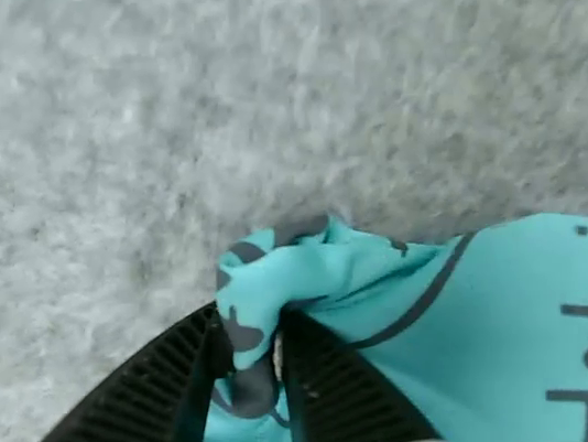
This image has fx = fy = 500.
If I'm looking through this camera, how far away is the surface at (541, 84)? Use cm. 12 centimetres
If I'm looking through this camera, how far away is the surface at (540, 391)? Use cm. 13 centimetres
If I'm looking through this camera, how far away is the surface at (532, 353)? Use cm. 12 centimetres
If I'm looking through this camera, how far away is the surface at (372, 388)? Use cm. 9 centimetres
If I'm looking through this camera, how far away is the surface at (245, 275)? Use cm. 11 centimetres
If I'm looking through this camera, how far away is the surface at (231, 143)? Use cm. 12 centimetres
